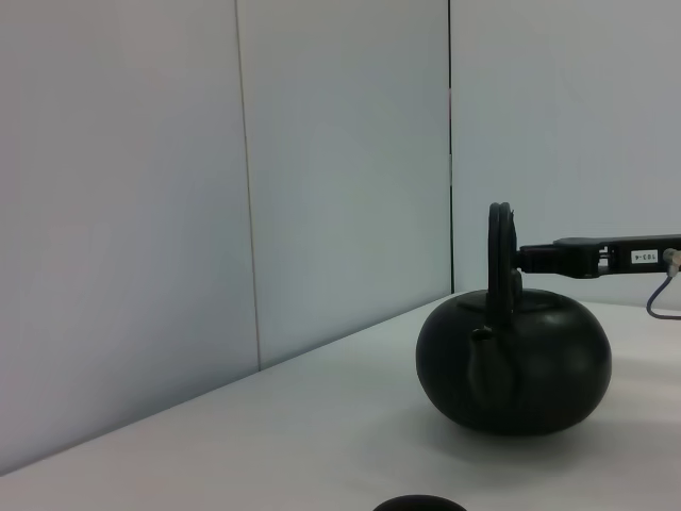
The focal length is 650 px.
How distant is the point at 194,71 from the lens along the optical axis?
55.9 cm

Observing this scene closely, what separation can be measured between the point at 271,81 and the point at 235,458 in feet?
1.173

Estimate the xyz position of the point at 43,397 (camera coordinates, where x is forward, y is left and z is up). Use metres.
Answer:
(0.482, 0.214, -0.103)

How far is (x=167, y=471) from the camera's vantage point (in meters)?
0.448

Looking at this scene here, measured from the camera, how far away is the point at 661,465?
415 millimetres

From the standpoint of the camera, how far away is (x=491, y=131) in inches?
34.88

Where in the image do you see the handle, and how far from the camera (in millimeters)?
[499,245], 427 millimeters

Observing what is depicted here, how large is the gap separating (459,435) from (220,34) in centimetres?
39.4

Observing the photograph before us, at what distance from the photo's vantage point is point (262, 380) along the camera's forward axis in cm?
62.4

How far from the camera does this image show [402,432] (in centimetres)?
48.5

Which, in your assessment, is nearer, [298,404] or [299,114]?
[298,404]

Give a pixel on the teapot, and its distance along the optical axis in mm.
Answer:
(516, 361), 411 mm

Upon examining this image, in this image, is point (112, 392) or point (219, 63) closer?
point (112, 392)

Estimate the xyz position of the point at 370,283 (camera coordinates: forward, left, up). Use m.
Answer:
(0.797, -0.046, -0.032)

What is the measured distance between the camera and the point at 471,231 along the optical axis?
93.3 cm

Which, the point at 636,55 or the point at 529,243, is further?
the point at 529,243

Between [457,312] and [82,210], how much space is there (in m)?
0.288

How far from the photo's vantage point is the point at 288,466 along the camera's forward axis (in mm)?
443

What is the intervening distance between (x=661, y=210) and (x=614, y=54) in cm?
19.3
